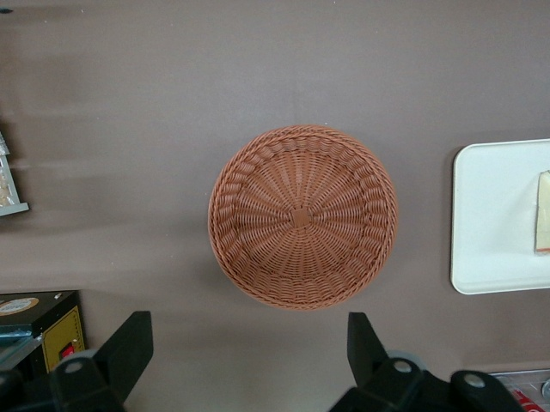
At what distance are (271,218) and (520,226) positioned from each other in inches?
17.13

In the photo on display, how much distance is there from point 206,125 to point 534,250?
0.609 m

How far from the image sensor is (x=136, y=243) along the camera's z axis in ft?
1.868

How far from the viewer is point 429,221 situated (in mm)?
575

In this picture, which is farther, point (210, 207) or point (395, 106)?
point (395, 106)

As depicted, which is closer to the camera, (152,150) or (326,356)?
(152,150)

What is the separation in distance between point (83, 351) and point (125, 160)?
1.125 feet

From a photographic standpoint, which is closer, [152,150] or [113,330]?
[152,150]

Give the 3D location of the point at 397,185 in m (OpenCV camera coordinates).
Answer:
(0.203, -0.042, 0.562)

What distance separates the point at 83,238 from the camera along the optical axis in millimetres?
566

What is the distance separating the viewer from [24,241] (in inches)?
22.21

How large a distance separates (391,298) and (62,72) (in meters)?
0.663

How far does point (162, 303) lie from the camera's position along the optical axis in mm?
590

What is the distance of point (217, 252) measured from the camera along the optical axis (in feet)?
1.701

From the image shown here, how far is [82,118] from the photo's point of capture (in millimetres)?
531

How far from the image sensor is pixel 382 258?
20.71 inches

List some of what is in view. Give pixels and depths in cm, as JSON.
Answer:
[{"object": "basket", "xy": [302, 216], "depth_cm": 55.9}, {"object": "tray", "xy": [490, 219], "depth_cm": 57.4}]

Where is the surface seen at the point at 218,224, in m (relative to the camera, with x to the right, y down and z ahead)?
(-0.091, 0.022, 0.519)
